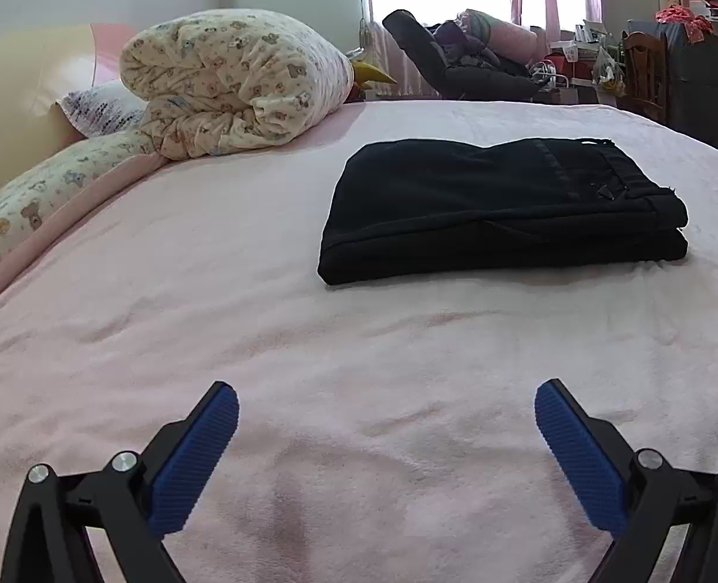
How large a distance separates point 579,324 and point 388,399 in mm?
128

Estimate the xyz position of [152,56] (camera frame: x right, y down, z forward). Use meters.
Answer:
(-0.479, -0.520, 0.585)

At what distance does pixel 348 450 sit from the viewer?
0.136 meters

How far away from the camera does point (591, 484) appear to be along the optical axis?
0.065m

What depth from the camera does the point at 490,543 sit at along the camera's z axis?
0.321 feet

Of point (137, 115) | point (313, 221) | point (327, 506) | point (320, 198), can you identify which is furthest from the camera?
point (137, 115)

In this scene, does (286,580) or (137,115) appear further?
(137,115)

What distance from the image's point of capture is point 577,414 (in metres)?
0.082

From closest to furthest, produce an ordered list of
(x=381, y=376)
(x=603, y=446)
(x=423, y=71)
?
(x=603, y=446) < (x=381, y=376) < (x=423, y=71)

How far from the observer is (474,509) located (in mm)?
110

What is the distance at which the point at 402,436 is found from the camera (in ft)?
0.459

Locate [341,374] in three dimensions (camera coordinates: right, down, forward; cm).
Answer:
(-0.9, 4.1, 17.7)

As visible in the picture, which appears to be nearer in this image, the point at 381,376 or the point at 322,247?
the point at 381,376

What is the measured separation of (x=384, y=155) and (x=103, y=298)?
0.309m

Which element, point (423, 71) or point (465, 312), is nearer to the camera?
point (465, 312)

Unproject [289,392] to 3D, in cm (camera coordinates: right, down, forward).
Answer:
(-3.4, 4.9, 16.8)

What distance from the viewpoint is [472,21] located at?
1323 mm

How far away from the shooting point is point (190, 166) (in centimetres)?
66.3

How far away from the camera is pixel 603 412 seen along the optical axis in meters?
0.135

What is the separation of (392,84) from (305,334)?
235.1 cm

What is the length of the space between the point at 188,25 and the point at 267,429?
85.2cm

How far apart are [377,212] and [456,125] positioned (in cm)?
60.1

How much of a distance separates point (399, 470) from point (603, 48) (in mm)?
2584
